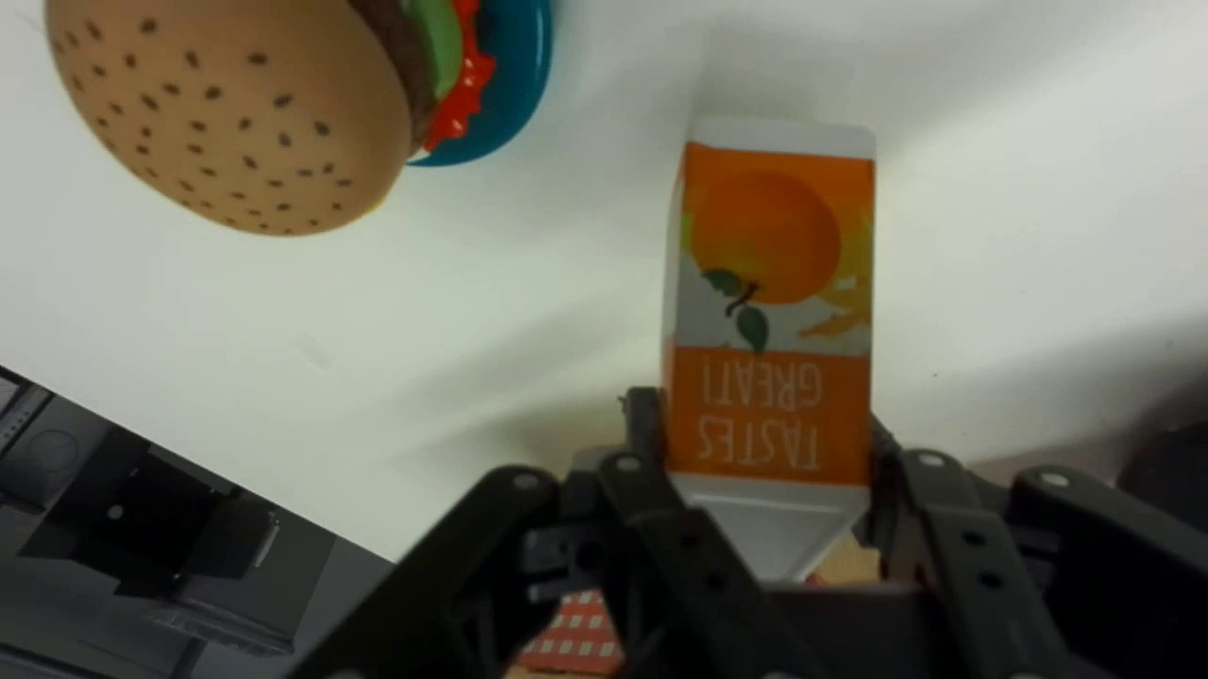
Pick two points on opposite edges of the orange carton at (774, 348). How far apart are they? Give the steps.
Actual size ≈ 4.2 cm
Edge pixels: (662, 346), (872, 351)
Apparent size = √((872 - 662)² + (351 - 346)²) = 210 px
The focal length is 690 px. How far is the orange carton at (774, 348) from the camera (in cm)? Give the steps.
Depth = focal length · actual size / apparent size = 690 · 4.2 / 210 = 13.8 cm
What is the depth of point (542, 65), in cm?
16.4
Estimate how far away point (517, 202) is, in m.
0.213
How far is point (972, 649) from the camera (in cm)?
7.5
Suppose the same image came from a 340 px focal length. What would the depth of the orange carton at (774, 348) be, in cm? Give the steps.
Depth = focal length · actual size / apparent size = 340 · 4.2 / 210 = 6.8 cm
